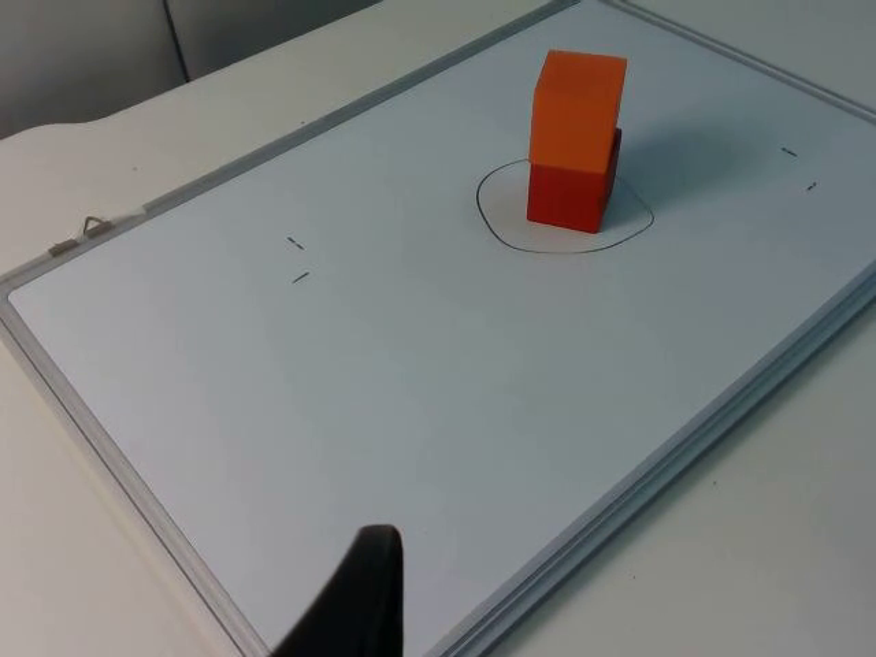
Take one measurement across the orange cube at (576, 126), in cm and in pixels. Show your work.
Actual size: about 10.8 cm
Edge pixels: (567, 227), (583, 54)
Size in the image = sqrt((583 - 567)^2 + (227 - 54)^2) = 174 px
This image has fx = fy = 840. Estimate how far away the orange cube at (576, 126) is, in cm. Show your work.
Depth = focal length * actual size / size in the image = 840 * 10.8 / 174 = 52.1 cm
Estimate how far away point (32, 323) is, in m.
0.530
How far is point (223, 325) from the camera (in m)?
0.521
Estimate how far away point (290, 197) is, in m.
0.603
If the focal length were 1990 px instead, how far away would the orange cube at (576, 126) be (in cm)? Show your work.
Depth = focal length * actual size / size in the image = 1990 * 10.8 / 174 = 123.5 cm
